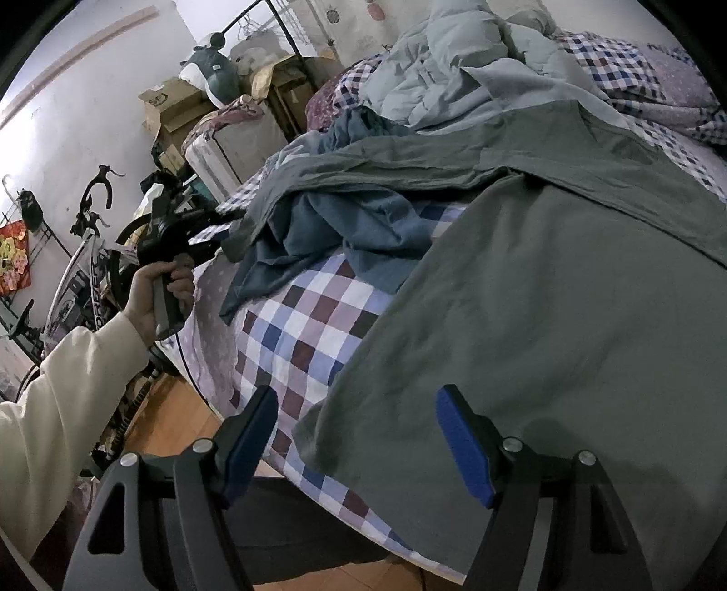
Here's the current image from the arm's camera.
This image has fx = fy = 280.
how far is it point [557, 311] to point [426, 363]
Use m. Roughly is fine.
approx. 0.10 meters
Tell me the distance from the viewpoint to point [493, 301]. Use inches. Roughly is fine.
approx. 7 inches
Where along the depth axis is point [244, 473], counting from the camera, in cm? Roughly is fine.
approx. 7 centimeters
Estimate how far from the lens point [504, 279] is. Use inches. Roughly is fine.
approx. 7 inches
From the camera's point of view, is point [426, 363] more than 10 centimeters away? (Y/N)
Y
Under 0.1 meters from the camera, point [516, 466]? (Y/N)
Y
